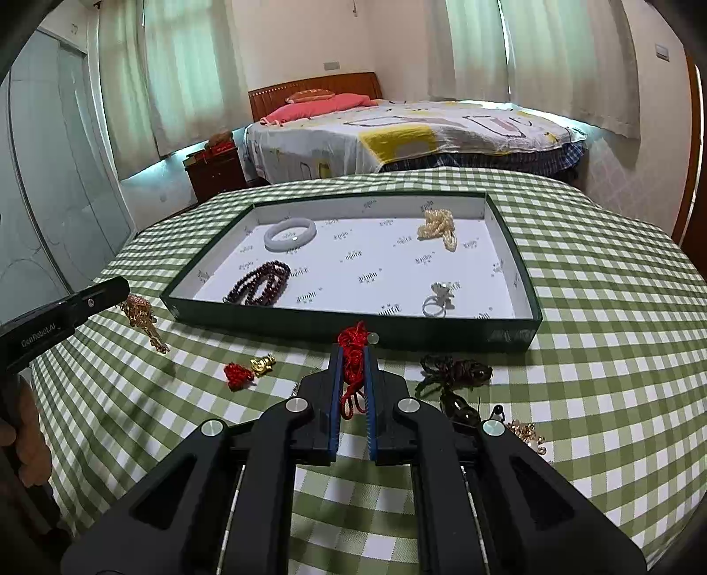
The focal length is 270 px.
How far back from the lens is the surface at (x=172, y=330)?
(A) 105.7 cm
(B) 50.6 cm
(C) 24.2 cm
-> (C)
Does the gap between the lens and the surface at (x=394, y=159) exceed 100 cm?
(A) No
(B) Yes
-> (A)
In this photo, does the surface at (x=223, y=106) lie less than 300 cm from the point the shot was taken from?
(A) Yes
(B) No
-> (A)
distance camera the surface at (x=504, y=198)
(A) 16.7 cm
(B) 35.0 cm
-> (B)
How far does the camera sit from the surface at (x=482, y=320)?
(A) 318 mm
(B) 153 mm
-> (B)
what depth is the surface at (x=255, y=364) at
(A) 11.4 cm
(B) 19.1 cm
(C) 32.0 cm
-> (B)
